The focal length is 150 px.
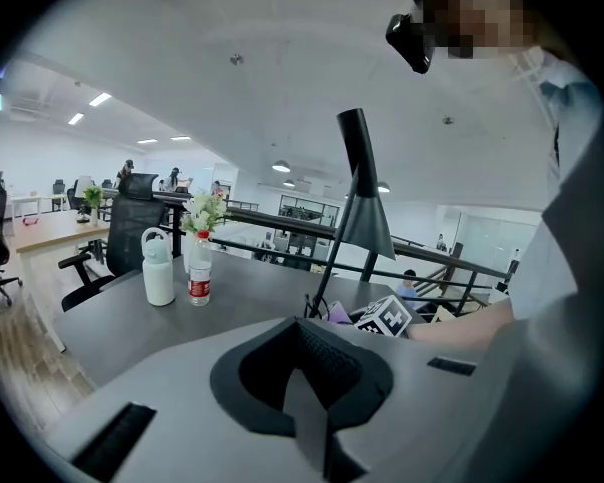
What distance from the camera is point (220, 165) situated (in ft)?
14.700

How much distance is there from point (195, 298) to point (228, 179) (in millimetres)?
5437

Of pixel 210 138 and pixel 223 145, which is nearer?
pixel 210 138

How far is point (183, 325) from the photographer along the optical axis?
29.2 centimetres

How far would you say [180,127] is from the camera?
1867 millimetres

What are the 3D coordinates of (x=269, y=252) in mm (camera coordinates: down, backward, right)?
(71, -947, -208)

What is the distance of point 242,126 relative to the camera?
2976mm

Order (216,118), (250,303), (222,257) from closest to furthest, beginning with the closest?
(250,303), (222,257), (216,118)

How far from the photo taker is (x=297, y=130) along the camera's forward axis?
3.518 metres

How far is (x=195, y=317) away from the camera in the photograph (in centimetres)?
33.2

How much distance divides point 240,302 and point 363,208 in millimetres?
452

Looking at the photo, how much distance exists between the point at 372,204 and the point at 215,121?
3.684 m

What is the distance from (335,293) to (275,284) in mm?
273

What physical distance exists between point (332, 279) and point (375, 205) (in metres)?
0.622

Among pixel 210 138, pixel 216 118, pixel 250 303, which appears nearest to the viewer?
pixel 250 303

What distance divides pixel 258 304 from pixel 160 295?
0.987ft

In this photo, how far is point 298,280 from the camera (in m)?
0.710

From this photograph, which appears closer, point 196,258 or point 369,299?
point 196,258

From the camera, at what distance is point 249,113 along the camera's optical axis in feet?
8.861

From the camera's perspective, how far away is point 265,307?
46.3cm

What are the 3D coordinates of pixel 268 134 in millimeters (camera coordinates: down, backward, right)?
(-3078, -3723, -941)

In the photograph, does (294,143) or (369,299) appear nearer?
(369,299)

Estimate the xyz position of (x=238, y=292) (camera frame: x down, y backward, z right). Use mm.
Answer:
(185, -503, -229)
